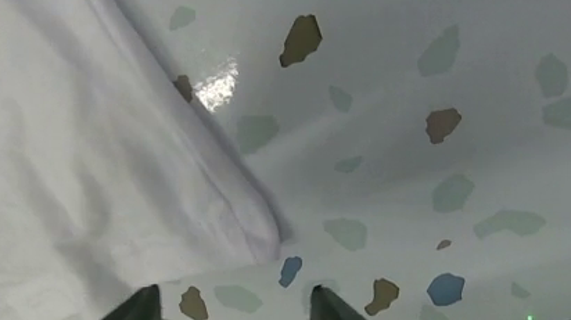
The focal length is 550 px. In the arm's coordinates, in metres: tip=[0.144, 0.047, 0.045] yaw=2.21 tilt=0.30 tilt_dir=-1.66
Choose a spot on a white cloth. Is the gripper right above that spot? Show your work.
White cloth: at (2, 169)
Going straight down, the gripper lands at: (264, 211)
Gap right in the image ≈ -0.096 m
Gap up in the image ≈ 0.004 m
Image right, in the arm's axes = (cos(yaw), sin(yaw)) = (cos(2.21), sin(2.21)) = (-0.597, 0.803)
Image up, in the arm's axes = (-sin(yaw), cos(yaw)) = (-0.803, -0.597)
Move = gap right × image right + gap up × image up = -0.096 × (-0.597, 0.803) + 0.004 × (-0.803, -0.597) = (0.054, -0.079) m
New position = tip + move = (0.144, 0.047) + (0.054, -0.079) = (0.198, -0.032) m
Distance to move = √(0.054² + (-0.079)²) = 0.096 m
Lined up (within 0.02 m)? 0.096 ≥ 0.02, so no
